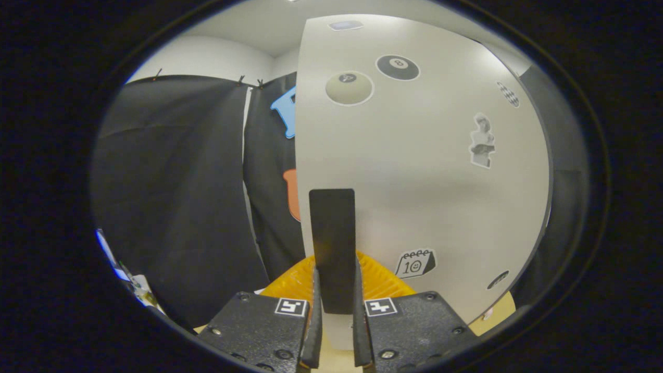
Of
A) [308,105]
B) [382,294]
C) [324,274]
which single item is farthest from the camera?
[308,105]

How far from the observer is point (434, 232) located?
0.140 meters

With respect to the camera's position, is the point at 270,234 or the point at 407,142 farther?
the point at 270,234

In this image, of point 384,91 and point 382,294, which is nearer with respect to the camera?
point 382,294

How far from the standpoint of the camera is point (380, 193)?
0.492 feet

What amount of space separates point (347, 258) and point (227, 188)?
3.486 feet

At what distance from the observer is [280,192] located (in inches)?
39.70

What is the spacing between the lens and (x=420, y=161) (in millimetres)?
141

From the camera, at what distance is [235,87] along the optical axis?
87.7 centimetres

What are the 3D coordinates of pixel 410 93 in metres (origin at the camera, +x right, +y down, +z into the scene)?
(0.083, -0.115, 0.138)

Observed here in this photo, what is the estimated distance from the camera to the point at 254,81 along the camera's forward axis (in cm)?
120.9

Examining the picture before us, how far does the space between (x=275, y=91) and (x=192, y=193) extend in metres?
0.978

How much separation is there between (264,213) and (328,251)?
99.3 cm

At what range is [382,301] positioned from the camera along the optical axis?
0.200ft

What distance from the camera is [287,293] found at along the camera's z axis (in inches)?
3.07

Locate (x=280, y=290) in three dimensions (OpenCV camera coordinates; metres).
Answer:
(-0.032, 0.074, 0.080)

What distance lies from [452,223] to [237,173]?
1144 millimetres

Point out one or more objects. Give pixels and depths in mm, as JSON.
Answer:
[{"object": "white cabinet door", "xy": [424, 171], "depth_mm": 140}]
